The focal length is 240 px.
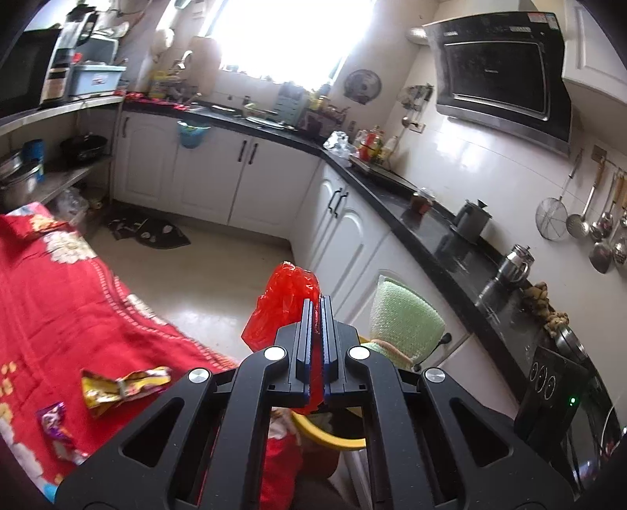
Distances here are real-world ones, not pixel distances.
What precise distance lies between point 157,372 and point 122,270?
3.397 feet

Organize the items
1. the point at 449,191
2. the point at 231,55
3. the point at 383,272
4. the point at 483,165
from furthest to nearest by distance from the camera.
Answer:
the point at 231,55 → the point at 449,191 → the point at 483,165 → the point at 383,272

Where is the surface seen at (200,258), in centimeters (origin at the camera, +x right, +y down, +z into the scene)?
(-63.9, 5.0, 126.1)

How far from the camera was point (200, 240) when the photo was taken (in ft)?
4.546

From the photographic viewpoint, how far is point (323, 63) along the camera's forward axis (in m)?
1.482

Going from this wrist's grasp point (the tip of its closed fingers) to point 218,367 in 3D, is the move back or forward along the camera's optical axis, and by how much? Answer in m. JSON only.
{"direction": "forward", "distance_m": 0.153}

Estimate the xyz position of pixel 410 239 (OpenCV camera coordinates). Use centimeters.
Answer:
(23.4, -2.6, 55.3)

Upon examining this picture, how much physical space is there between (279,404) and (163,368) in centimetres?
26.7

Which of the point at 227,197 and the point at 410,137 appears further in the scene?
the point at 410,137

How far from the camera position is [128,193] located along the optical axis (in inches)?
45.68

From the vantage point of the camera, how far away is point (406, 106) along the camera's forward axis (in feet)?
5.009

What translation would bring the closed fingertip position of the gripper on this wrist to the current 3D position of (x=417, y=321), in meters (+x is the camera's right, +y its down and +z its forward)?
(0.094, 0.030, 0.067)

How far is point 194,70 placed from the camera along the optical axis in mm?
1201

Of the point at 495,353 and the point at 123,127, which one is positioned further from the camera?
the point at 123,127

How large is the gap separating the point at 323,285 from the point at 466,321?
2.237ft

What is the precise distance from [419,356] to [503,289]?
573 mm

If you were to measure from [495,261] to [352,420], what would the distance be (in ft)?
2.669

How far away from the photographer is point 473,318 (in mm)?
349

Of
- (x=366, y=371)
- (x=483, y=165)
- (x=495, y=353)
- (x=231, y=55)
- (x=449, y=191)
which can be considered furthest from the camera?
(x=231, y=55)

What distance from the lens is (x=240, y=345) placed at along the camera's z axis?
3.076 feet

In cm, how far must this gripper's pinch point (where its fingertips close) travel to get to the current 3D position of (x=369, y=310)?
60.2

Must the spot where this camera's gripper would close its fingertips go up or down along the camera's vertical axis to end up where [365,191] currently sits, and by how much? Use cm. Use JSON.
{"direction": "up", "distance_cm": 23.0}

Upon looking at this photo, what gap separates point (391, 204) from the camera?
73.7 centimetres

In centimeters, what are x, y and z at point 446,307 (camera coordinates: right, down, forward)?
(28.0, 12.1, 44.1)

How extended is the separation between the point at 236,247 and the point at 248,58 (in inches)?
56.05

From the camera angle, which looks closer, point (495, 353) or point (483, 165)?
point (495, 353)

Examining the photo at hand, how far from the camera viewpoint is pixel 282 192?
1.409m
